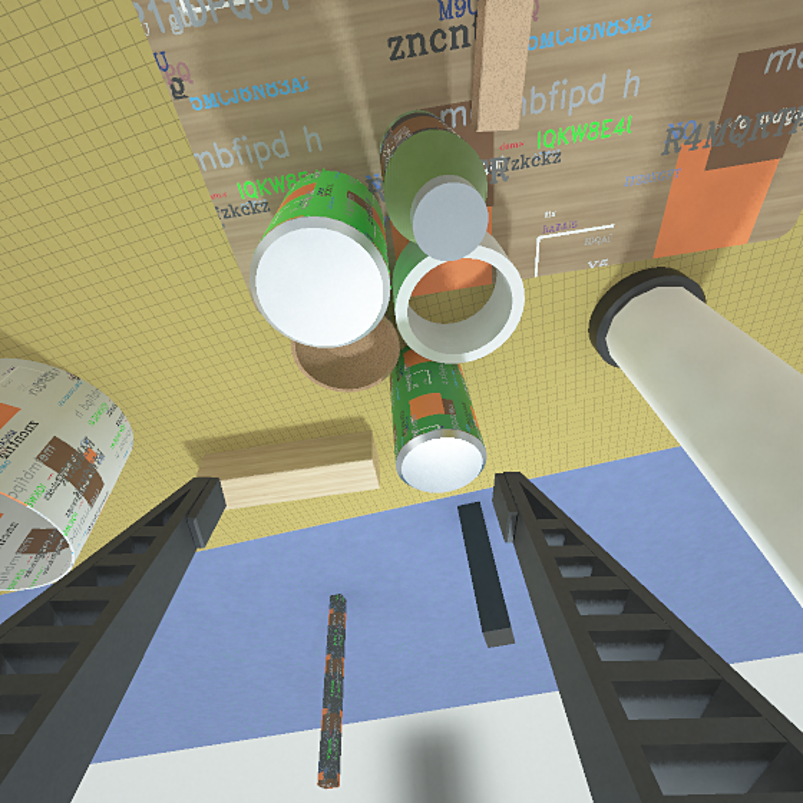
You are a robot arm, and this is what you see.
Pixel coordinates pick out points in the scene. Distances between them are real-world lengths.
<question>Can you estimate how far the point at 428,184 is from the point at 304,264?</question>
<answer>roughly 77 mm</answer>
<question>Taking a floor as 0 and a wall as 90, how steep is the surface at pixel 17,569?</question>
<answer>roughly 88 deg</answer>
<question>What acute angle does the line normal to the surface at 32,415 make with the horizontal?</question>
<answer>roughly 3 deg</answer>
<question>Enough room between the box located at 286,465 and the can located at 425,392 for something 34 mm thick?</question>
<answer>yep</answer>
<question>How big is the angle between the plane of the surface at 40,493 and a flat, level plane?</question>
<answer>roughly 88 deg</answer>
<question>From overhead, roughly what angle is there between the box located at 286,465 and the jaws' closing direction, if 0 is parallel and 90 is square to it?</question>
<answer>roughly 8 deg</answer>
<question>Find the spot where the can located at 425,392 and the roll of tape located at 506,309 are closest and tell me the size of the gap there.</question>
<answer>roughly 7 mm</answer>
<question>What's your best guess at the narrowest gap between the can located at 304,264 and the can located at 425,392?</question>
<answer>roughly 78 mm</answer>
